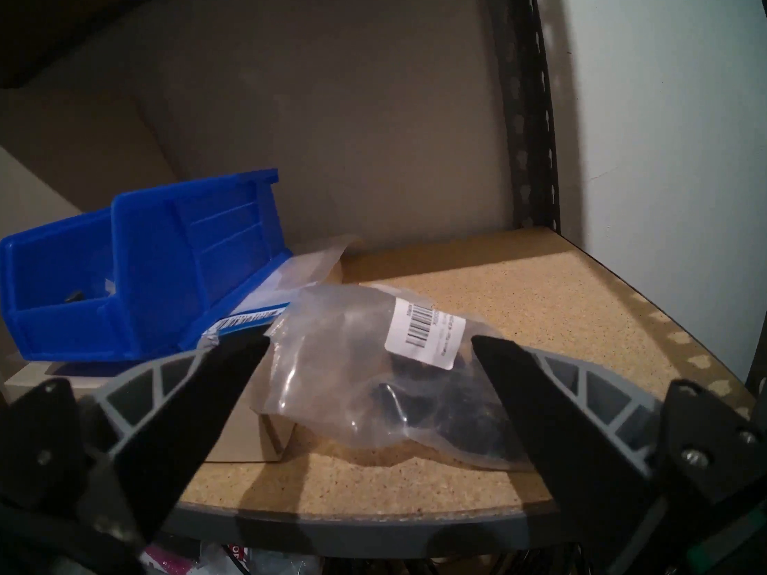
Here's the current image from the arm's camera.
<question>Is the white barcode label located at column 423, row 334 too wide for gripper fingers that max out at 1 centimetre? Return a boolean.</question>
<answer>True</answer>
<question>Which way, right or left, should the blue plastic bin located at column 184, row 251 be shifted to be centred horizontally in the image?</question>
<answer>Right.</answer>
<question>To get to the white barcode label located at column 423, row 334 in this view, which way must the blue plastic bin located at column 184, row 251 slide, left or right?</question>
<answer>Right.</answer>
